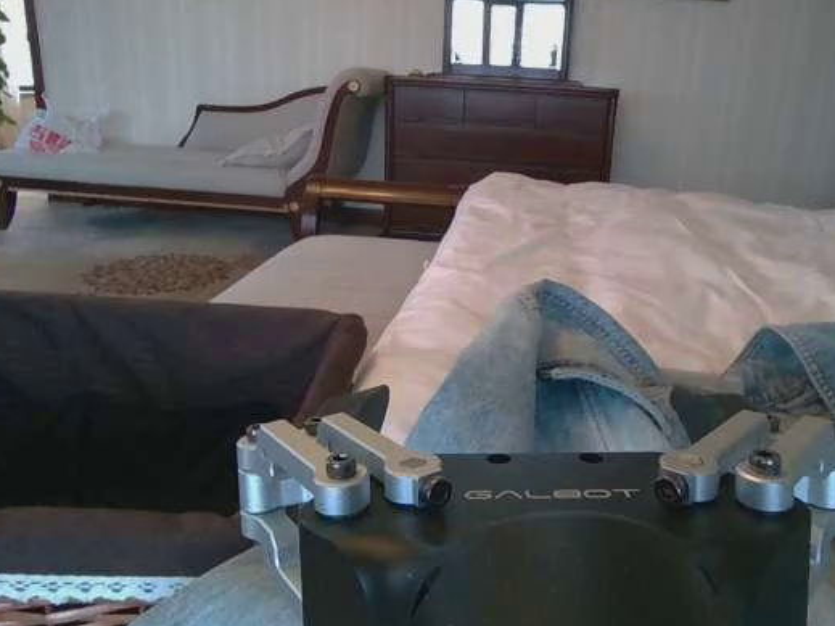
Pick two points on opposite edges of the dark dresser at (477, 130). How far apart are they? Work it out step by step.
Actual size ≈ 113.9 cm
Endpoints: (386, 130), (613, 130)
Size in the image = 613 - 386 = 227 px
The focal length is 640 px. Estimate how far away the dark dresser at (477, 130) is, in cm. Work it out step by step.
Depth = focal length * actual size / size in the image = 640 * 113.9 / 227 = 321.1 cm
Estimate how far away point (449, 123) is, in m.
3.193
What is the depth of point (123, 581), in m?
0.333
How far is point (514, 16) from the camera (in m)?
3.487
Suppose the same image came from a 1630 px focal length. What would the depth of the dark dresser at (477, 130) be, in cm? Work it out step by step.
Depth = focal length * actual size / size in the image = 1630 * 113.9 / 227 = 817.9 cm
